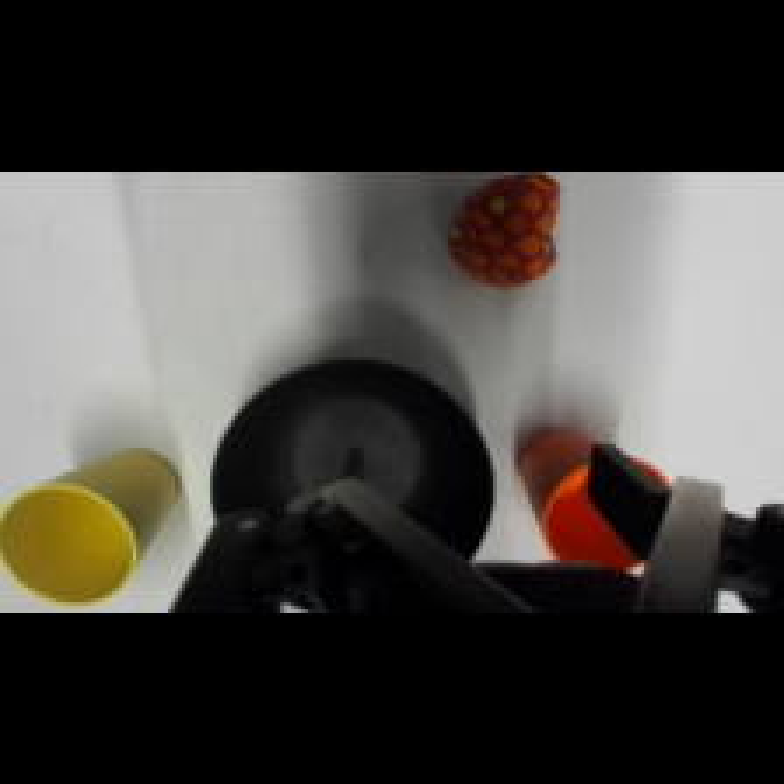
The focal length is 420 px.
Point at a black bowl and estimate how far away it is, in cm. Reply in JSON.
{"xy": [421, 449], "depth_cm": 31.5}
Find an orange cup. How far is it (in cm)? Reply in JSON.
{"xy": [558, 467], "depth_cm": 26.2}
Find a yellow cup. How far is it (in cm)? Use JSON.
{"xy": [75, 540], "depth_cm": 28.7}
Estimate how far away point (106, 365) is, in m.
0.298
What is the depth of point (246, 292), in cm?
29.0
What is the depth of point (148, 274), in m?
0.285
